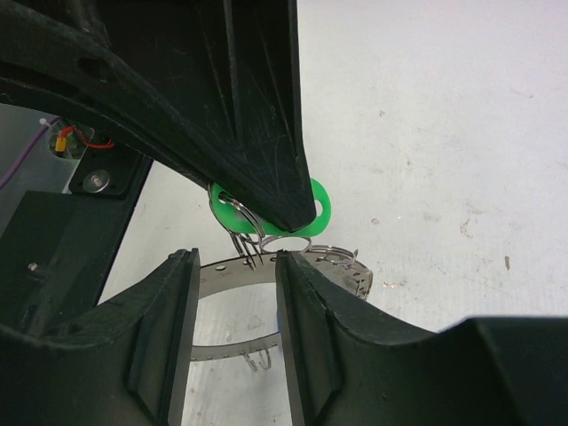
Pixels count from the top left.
[request] Of the two, pixel (57, 27) and pixel (260, 19), which one is farther back?
[A] pixel (57, 27)
[B] pixel (260, 19)
[reply] B
[request] Of the two, pixel (532, 153) and pixel (254, 275), which one is farther back?
[A] pixel (532, 153)
[B] pixel (254, 275)
[reply] A
[request] Of the two, pixel (38, 104) and pixel (556, 376), which one is farther back?
[A] pixel (38, 104)
[B] pixel (556, 376)
[reply] A
[request] What is the depth value of pixel (478, 105)?
[A] 0.431 m
[B] 0.915 m
[C] 0.628 m
[reply] A
[request] So how far is pixel (532, 153) from pixel (556, 376)?
[A] 0.776 m
[B] 0.425 m
[reply] B
